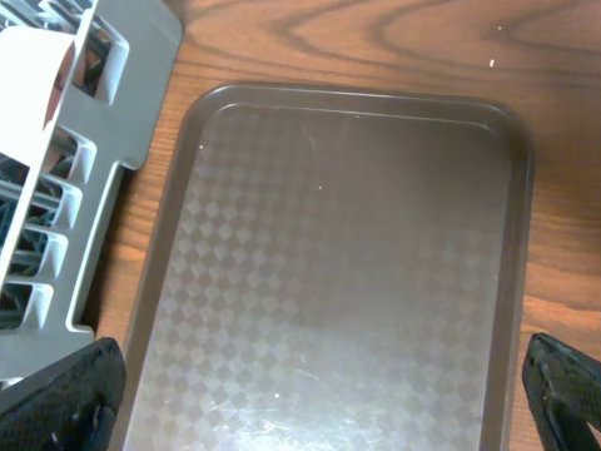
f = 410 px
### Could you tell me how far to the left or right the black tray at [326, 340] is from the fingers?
0.7 centimeters right

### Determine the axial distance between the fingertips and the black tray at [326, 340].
18.3 centimeters

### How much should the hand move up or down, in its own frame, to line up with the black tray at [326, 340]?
14.6 centimeters down

